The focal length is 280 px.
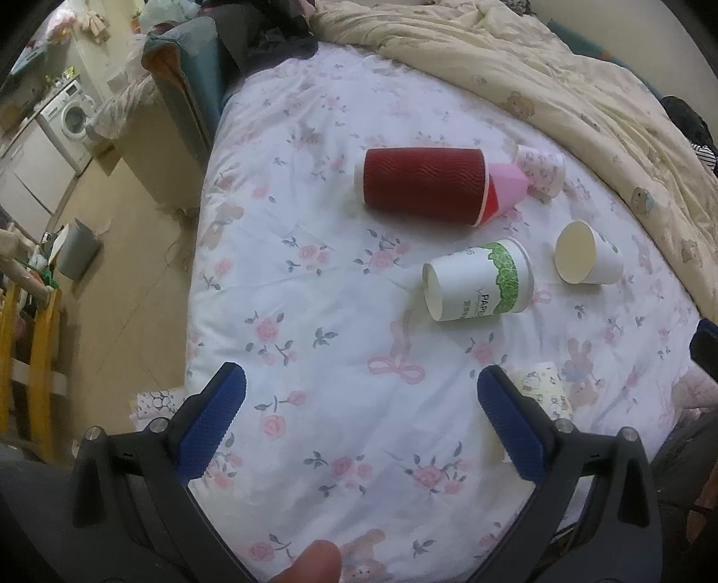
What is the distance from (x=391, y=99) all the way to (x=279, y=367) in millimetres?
458

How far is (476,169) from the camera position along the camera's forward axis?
0.23 meters

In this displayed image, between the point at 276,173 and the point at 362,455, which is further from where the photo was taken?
the point at 276,173

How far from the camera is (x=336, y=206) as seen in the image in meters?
0.30

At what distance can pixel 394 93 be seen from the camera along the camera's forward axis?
16.43 inches

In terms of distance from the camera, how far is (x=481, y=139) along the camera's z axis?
1.230ft

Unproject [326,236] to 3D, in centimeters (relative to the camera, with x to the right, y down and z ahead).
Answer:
(-3.6, -5.3, 28.2)

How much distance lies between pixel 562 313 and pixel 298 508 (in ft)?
1.04

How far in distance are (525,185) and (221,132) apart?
17.88 inches

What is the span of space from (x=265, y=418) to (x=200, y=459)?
13.7cm

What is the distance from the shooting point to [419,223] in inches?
11.45

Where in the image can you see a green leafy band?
(505, 278)

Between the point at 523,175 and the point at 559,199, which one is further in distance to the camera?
the point at 559,199

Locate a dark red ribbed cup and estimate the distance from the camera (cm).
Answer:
(424,184), 24.3 cm

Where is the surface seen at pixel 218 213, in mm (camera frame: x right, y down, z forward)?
(-163, -86, 280)

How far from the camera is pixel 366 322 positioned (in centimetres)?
24.1

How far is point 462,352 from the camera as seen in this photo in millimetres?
233

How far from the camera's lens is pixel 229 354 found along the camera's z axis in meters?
0.21
